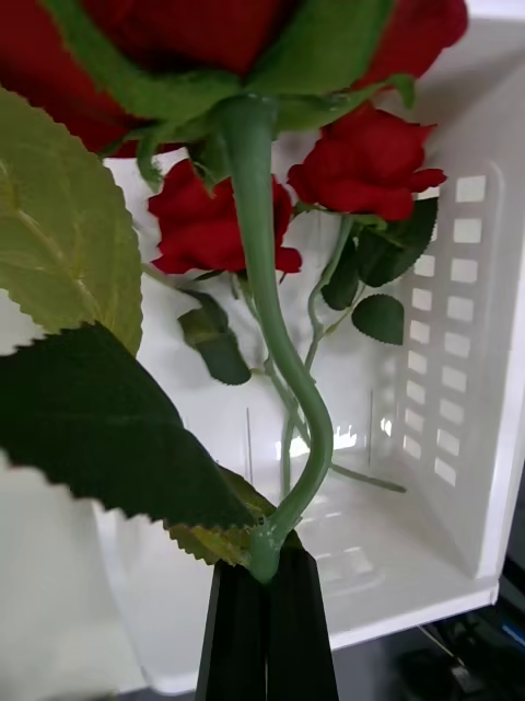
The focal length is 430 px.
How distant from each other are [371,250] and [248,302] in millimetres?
95

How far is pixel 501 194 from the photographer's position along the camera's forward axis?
0.816ft

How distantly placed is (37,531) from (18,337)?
0.16 m

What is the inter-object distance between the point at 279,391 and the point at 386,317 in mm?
99

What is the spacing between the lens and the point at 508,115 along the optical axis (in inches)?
9.32

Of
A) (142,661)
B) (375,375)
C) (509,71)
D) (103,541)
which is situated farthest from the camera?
(375,375)

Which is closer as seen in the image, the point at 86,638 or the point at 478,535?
the point at 478,535

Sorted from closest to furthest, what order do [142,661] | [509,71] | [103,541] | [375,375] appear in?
[509,71]
[142,661]
[103,541]
[375,375]

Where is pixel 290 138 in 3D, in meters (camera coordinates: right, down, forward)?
(0.023, -0.144, 0.288)

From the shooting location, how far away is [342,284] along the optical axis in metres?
0.32

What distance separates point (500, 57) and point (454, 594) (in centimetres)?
34.1

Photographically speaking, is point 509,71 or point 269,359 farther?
point 269,359

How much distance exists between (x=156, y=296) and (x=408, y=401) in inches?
8.70

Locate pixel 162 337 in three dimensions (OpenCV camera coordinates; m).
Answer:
(-0.067, -0.010, 0.305)

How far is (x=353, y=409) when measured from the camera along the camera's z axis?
1.197 feet

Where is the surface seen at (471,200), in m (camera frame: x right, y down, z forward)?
(0.136, -0.095, 0.269)

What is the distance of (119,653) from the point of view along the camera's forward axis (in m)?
0.38

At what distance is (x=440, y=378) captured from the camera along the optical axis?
12.62 inches

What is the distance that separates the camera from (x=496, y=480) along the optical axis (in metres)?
0.29

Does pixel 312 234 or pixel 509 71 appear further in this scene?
pixel 312 234

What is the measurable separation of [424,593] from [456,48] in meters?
0.34

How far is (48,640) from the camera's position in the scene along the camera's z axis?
1.188ft

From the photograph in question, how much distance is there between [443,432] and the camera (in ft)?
1.07
